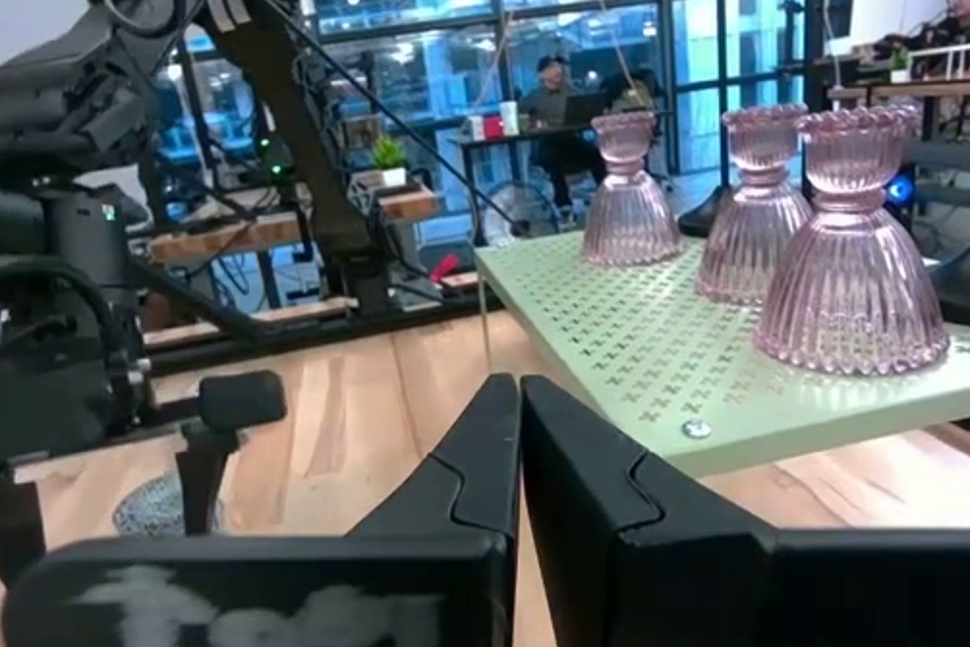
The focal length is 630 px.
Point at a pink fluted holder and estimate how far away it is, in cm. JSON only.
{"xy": [853, 323], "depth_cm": 23.0}
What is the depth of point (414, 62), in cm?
441.8
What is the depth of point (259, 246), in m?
1.683
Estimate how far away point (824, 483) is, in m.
0.383
